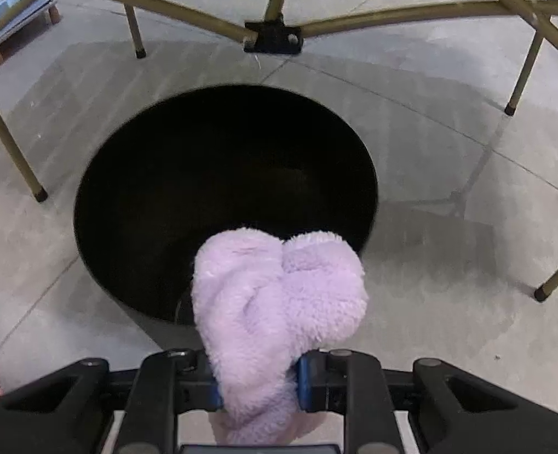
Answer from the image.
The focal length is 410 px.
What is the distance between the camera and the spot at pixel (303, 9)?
About 97.4 centimetres.
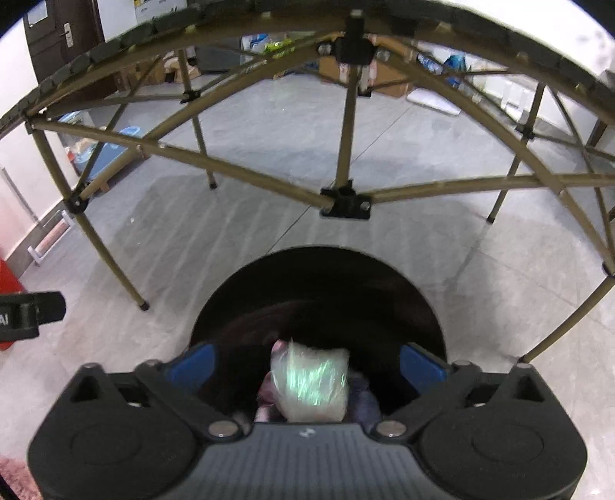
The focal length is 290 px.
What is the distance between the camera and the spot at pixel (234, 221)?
About 71.3 centimetres.
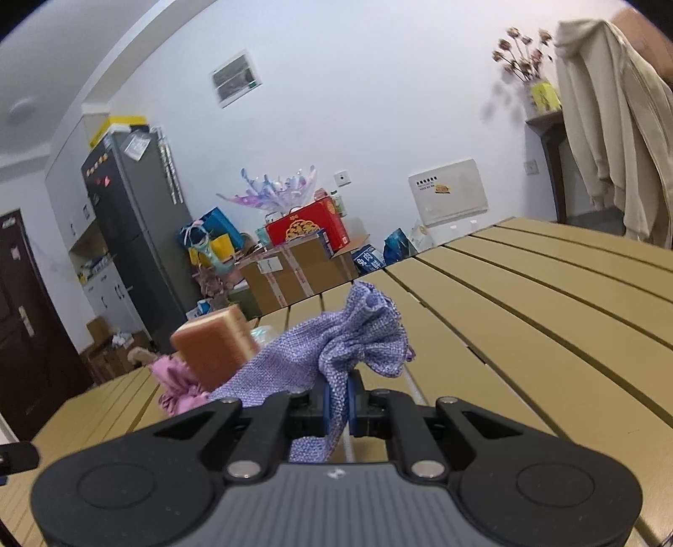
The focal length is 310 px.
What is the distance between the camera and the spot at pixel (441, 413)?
About 8.3 centimetres.
